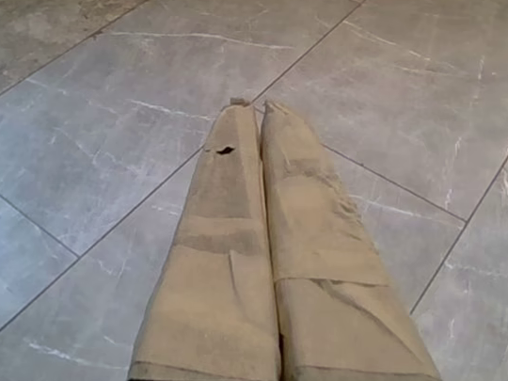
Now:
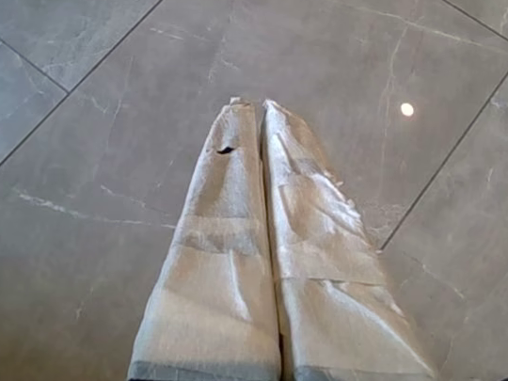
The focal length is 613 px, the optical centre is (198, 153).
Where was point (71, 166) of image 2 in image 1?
[78, 318]
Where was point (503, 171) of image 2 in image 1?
[463, 322]
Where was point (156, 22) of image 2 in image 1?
[156, 201]
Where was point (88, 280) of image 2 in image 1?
out of view
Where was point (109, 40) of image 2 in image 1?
[116, 215]
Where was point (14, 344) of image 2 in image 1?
out of view
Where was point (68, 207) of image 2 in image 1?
[73, 355]
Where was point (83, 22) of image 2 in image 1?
[94, 200]
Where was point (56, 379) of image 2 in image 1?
out of view
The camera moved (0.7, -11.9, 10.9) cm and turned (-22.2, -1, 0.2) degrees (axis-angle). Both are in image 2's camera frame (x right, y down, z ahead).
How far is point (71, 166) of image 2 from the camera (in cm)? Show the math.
Same point in image 1: (78, 318)
Lens distortion: small
Corrected for the turn = (78, 318) rotated by (22.2, 1, -0.2) degrees = (92, 77)
Disparity in y = 77 − 166 = -89 px
Pixels from centre = 77 − 153 = -76 px
Depth = (focal length × move down − pixels from centre × move ahead) / disparity = (613 × (-11.9) − (-76) × 10.9) / (-89) = (-7294.7 − (-828.4)) / (-89) = -6466.3 / (-89) = 72.7 cm
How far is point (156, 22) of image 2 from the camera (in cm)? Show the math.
Same point in image 1: (156, 201)
Lens distortion: small
Corrected for the turn = (156, 201) rotated by (22.2, 1, -0.2) degrees = (165, -43)
Disparity in y = -43 − 22 = -65 px
Pixels from centre = -43 − 153 = -196 px
Depth = (focal length × move down − pixels from centre × move ahead) / disparity = (613 × (-11.9) − (-196) × 10.9) / (-65) = (-7294.7 − (-2136.4)) / (-65) = -5158.3 / (-65) = 79.4 cm
